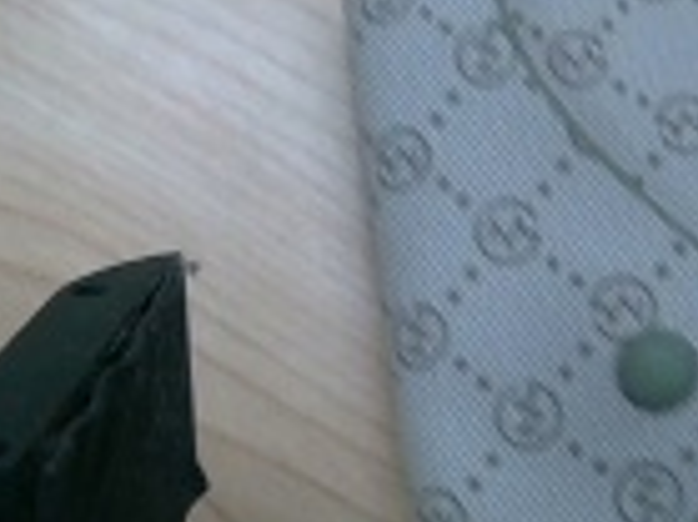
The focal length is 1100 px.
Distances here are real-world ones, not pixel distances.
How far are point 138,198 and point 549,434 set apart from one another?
0.241ft

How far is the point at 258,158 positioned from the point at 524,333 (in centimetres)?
5.4

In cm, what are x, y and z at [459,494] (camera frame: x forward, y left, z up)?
(13.8, -1.4, -3.0)

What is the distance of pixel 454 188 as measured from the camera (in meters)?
0.145

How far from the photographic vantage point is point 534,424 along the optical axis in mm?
138

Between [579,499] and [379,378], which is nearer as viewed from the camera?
[579,499]

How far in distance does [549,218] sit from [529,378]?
2.1cm

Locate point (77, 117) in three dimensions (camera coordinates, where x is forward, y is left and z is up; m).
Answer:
(0.173, 0.041, 0.022)

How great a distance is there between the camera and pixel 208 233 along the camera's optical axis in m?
0.169

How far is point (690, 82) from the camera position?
152mm

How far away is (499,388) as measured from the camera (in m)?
0.139

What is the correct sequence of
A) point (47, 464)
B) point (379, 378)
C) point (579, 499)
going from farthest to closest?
point (379, 378) → point (579, 499) → point (47, 464)

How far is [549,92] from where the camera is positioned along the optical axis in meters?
0.145

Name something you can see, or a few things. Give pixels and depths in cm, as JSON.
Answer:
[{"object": "key pouch", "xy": [620, 333], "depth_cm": 13.9}]

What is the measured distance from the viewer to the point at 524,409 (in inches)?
5.45

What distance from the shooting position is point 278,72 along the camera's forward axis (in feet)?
0.567

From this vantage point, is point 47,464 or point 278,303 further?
point 278,303
